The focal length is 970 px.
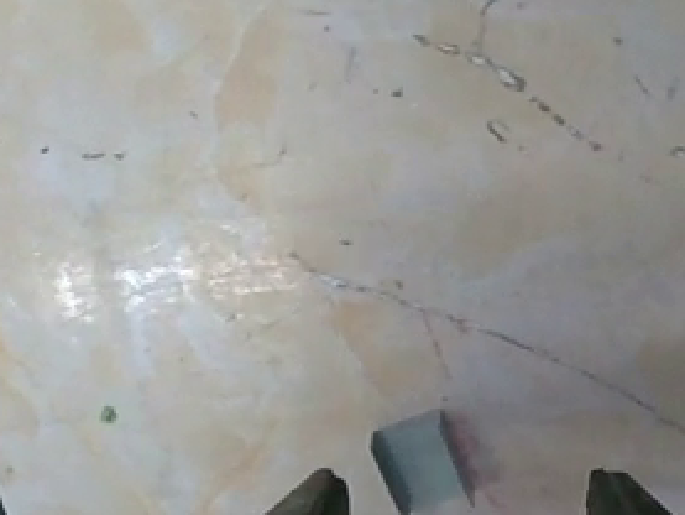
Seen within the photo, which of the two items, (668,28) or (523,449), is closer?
(668,28)

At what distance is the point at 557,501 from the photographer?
0.168 m

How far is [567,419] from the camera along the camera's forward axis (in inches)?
6.39

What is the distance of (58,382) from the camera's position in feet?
0.562

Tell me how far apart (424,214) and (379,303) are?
1.7 cm

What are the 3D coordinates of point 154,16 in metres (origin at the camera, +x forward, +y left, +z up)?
(0.151, 0.026, 0.035)

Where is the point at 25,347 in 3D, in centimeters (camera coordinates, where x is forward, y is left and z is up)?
(17.0, 5.2, -1.5)

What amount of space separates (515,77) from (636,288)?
39 millimetres

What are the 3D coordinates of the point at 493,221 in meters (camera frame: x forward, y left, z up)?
(0.153, -0.024, 0.006)

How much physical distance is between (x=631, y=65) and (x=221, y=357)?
81 mm

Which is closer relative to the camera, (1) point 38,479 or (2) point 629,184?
(2) point 629,184

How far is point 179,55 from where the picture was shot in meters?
0.152

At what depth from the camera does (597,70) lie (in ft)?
0.474

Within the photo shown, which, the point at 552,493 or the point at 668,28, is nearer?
the point at 668,28

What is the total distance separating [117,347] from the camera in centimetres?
16.8

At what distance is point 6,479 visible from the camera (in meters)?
0.178

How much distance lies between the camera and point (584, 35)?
0.470ft

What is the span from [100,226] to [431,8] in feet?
0.204

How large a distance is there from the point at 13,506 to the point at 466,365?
85 millimetres

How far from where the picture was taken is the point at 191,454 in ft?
0.567

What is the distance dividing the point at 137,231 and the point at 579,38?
7.5 centimetres
